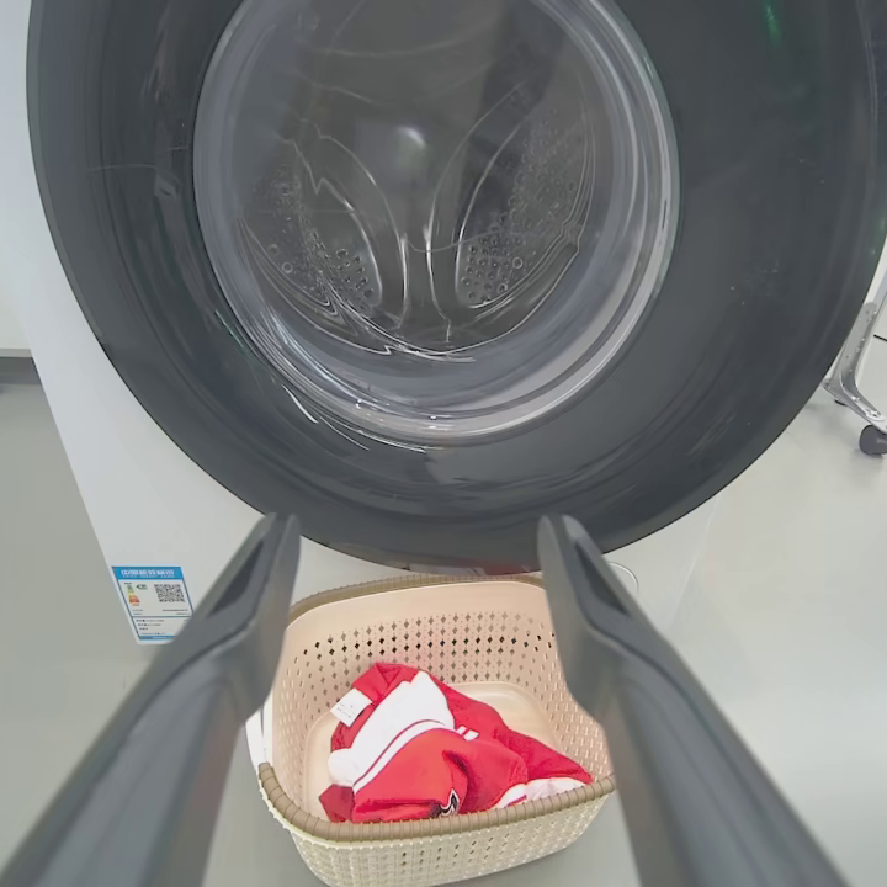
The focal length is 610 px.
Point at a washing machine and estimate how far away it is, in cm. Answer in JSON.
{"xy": [444, 248], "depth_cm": 47.7}
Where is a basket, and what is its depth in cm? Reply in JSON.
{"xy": [455, 626], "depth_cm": 58.3}
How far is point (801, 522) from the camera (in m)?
0.893
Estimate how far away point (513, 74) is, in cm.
40.3
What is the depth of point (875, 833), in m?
0.512
